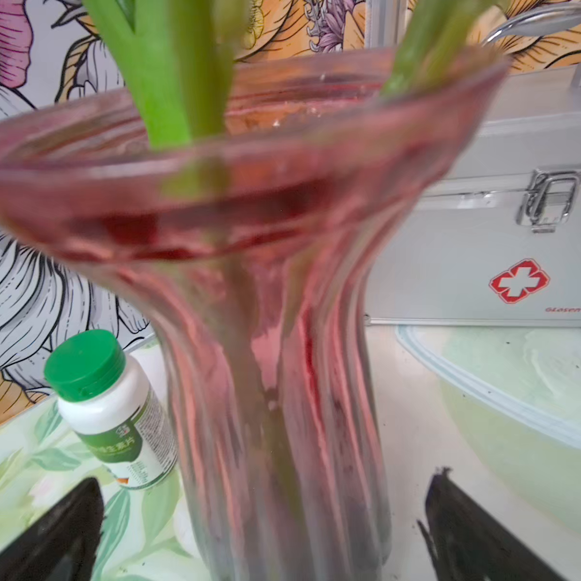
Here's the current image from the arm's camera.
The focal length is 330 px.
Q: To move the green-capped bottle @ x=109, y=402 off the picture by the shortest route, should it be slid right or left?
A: left
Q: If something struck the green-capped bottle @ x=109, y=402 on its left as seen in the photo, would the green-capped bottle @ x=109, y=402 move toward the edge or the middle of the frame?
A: the middle
